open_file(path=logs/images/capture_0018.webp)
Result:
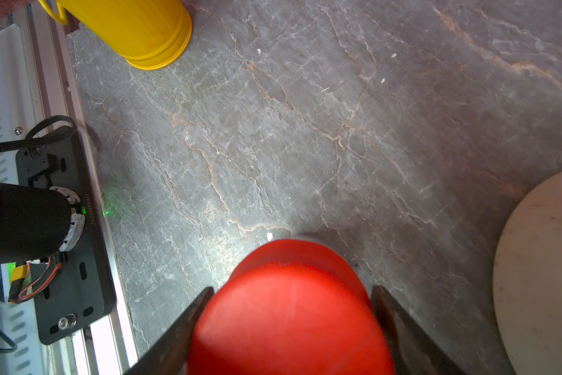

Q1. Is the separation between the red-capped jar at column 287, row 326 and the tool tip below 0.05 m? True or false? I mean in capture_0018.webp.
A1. True.

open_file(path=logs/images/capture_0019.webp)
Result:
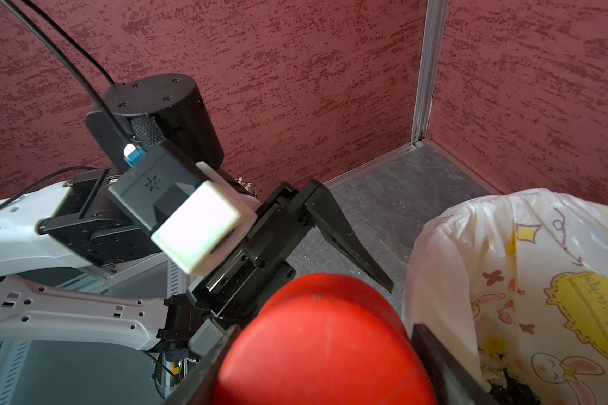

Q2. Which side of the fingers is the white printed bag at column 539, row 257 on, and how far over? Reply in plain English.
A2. 0.217 m right, roughly.

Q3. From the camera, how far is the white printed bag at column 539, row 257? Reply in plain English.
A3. Close to 0.241 m.

